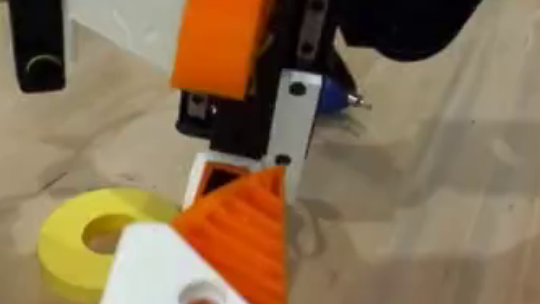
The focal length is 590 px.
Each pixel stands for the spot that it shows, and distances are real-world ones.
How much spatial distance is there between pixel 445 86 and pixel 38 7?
0.402m

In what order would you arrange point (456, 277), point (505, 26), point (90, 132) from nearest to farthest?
point (456, 277), point (90, 132), point (505, 26)

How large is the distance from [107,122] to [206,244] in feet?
1.176

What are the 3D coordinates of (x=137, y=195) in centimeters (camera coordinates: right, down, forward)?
(-8.9, 3.0, 39.9)

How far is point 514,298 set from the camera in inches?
14.62

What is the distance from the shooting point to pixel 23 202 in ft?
1.348

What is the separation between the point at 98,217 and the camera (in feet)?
1.250

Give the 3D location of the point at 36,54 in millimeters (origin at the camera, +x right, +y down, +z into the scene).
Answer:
(-130, -54, 330)

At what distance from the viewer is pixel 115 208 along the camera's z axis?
38.8 centimetres

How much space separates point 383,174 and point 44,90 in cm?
25.6

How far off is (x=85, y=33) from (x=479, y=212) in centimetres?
43.6

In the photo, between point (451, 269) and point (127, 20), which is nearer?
point (127, 20)

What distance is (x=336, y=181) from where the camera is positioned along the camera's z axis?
17.84 inches

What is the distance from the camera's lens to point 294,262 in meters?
0.382

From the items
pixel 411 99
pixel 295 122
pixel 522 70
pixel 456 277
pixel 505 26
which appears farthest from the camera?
pixel 505 26

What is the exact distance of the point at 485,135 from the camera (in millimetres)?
520

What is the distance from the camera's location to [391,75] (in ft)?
1.958

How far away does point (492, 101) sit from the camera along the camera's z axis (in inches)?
22.49

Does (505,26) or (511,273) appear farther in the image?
(505,26)

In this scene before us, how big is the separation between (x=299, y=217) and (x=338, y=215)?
0.029 m

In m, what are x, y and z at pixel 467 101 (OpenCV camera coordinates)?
(0.191, -0.049, 0.568)

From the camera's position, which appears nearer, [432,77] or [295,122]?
[295,122]

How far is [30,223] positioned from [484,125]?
387 mm
